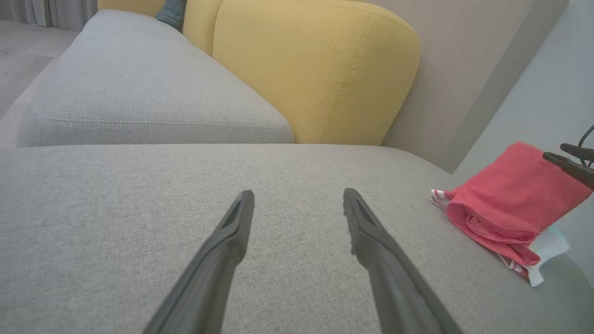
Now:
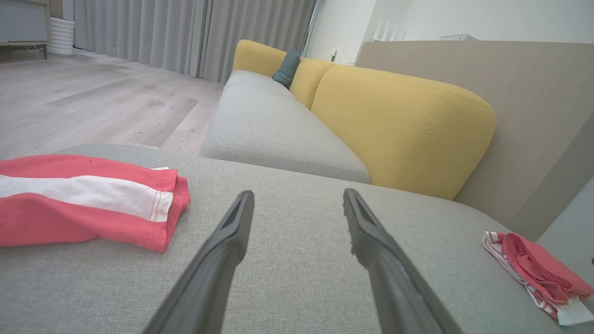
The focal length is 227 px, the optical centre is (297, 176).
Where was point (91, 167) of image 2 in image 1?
out of view
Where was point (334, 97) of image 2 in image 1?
[237, 35]
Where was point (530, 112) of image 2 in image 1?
[453, 37]
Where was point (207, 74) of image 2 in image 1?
[65, 21]
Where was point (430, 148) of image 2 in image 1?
[357, 87]
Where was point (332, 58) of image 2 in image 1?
out of view
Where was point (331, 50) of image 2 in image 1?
out of view
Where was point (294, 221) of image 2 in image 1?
[153, 265]
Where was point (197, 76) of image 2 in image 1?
[50, 24]
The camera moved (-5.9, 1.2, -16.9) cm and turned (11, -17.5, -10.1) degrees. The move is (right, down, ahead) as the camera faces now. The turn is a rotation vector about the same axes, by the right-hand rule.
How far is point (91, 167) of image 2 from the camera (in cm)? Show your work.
Same point in image 1: out of view, so can't triangulate
Estimated depth ≈ 24.4 cm
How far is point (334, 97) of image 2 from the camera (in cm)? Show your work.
Same point in image 1: (237, 35)
Lens distortion: small
Without the rotation = (237, 35) rotated by (-11, 17.5, 10.1) degrees = (329, 90)
Shift in y = 90 − 97 = -7 px, too small to triangulate
Estimated depth ≈ 132.4 cm
